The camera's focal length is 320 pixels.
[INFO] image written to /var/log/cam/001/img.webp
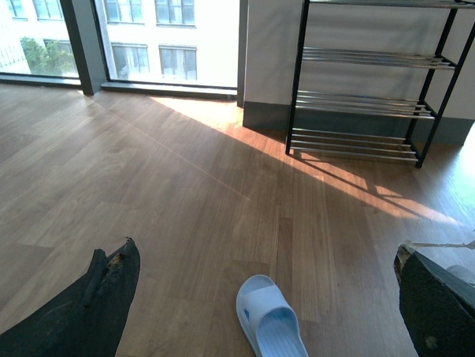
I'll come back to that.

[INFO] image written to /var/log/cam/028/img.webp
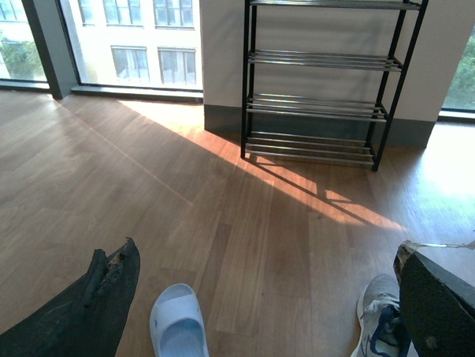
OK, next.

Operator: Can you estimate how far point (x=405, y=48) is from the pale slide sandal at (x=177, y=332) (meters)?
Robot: 1.21
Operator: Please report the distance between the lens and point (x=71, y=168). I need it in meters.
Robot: 1.08
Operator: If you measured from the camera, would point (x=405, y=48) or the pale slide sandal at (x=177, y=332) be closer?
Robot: pale slide sandal at (x=177, y=332)
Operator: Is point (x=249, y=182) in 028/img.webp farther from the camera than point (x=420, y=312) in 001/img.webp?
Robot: Yes
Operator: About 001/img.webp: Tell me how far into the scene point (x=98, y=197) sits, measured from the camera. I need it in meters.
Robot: 0.94
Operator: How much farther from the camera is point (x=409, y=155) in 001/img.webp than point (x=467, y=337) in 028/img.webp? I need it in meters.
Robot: 1.16
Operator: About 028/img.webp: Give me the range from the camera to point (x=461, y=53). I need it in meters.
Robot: 1.15
